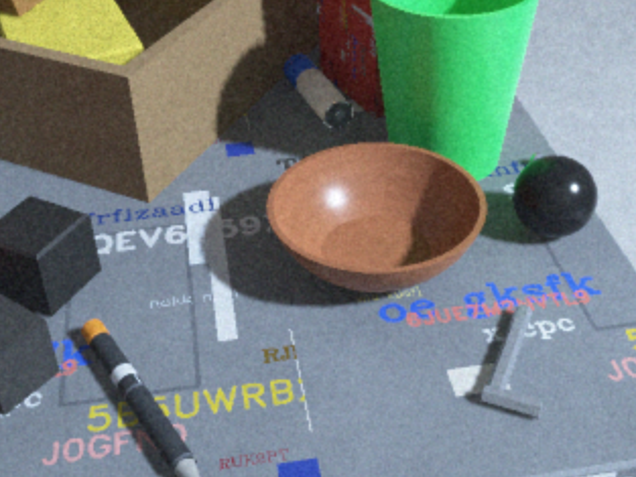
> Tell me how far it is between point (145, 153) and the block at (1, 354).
Roughly 5.7 inches
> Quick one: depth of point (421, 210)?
Roughly 18.4 inches
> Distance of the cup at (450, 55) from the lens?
Roughly 17.4 inches
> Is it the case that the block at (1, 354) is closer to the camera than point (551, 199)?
Yes
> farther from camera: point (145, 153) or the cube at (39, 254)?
Point (145, 153)
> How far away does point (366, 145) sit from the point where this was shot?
Roughly 18.7 inches
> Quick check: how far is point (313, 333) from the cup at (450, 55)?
Roughly 5.7 inches
